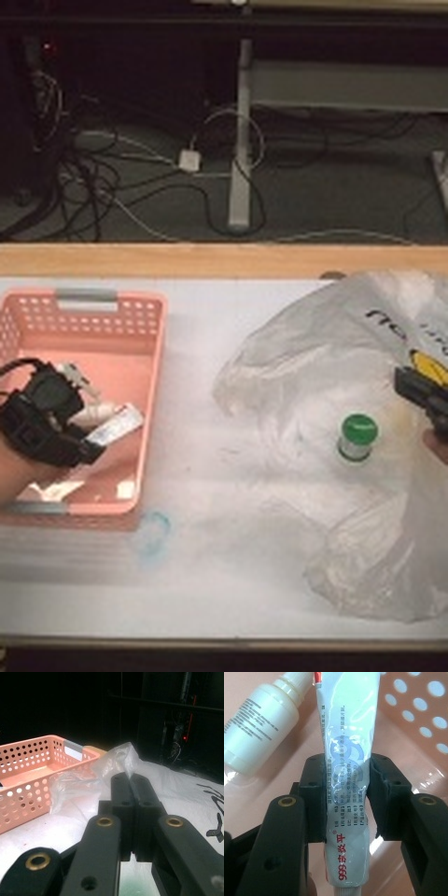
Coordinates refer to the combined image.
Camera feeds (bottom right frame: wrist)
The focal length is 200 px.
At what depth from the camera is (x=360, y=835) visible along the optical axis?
0.318ft

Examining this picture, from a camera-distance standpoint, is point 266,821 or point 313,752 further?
point 313,752

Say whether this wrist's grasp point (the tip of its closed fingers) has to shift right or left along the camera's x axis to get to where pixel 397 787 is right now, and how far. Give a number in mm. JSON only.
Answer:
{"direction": "right", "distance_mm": 19}

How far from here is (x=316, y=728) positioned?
144 mm

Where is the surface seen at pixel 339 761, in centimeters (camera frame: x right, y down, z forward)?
(0.1, -1.0, 9.1)

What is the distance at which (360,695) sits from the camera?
8.8cm

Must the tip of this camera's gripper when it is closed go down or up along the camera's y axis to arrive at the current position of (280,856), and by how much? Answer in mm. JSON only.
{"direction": "down", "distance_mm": 24}

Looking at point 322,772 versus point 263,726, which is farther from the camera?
point 263,726

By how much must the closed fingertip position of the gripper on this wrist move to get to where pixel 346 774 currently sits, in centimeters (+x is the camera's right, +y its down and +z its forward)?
(0.0, 0.0, -1.5)

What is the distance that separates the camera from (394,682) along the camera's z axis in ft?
0.370

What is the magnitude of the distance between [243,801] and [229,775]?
0.80 inches

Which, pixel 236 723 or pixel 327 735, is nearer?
pixel 327 735

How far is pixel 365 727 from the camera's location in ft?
0.294

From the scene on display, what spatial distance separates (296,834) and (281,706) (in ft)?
0.279

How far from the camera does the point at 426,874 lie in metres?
0.062

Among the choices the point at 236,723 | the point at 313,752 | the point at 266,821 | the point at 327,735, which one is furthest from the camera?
the point at 313,752

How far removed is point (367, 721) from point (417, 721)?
0.051 metres

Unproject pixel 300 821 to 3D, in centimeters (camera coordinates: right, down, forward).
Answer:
(-1.2, 1.2, 6.7)

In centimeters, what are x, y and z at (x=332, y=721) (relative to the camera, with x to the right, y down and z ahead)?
(-0.1, -2.7, 8.8)

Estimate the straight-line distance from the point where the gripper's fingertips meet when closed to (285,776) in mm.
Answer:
53

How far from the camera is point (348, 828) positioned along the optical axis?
0.319 ft

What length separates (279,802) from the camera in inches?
3.03

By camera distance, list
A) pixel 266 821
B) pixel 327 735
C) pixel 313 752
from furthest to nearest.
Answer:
1. pixel 313 752
2. pixel 327 735
3. pixel 266 821

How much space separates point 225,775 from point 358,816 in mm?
99

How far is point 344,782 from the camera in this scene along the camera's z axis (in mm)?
95

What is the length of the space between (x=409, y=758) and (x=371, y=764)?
6.3cm
